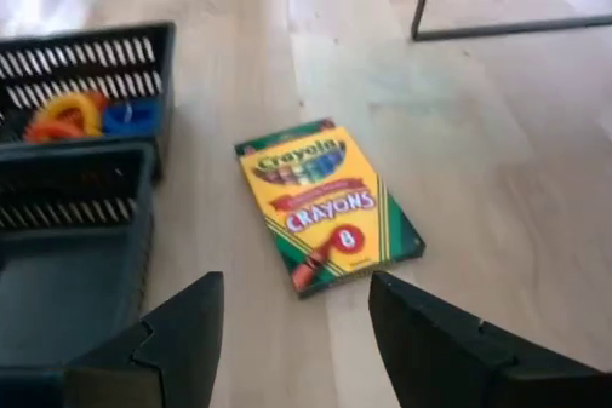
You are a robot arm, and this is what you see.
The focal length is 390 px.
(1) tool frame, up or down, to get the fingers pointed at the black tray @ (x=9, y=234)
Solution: down
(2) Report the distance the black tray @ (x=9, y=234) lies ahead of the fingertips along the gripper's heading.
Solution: 12.3 cm
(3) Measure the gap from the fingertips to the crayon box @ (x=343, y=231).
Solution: 10.5 cm
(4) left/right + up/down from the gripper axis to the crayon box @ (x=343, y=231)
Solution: right by 3.5 cm; down by 2.3 cm
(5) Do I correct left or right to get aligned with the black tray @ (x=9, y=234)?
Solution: left
